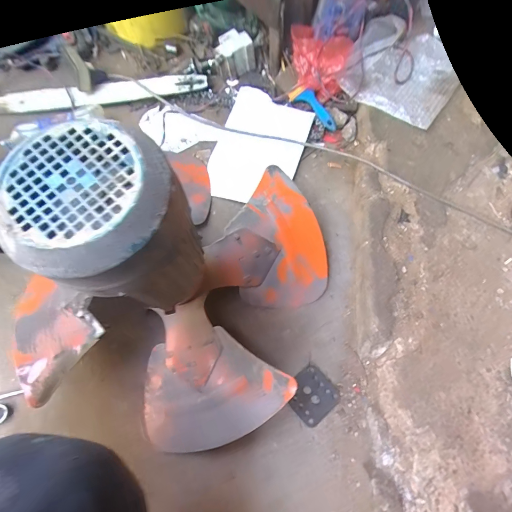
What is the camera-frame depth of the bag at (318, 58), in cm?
65.4
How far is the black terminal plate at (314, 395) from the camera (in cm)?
54.3
